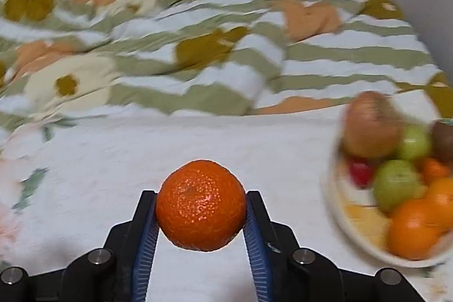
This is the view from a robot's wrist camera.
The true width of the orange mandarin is 3 cm.
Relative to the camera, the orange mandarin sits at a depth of 10 cm.
